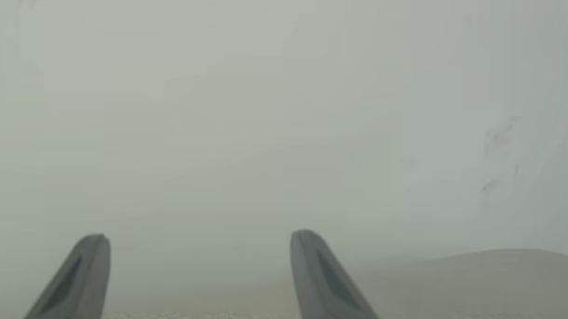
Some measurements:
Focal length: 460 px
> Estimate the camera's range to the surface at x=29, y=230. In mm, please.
495 mm
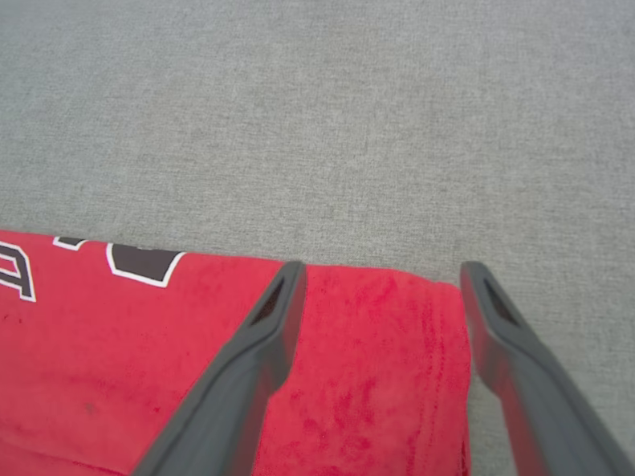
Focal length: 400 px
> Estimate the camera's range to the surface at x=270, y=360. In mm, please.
82 mm
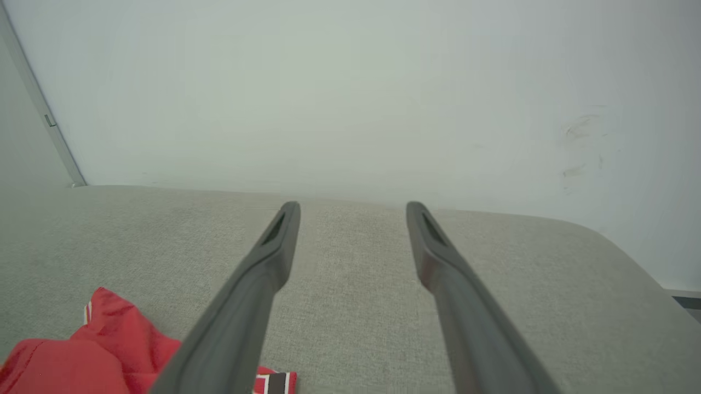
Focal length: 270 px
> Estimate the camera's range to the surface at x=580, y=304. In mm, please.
281 mm
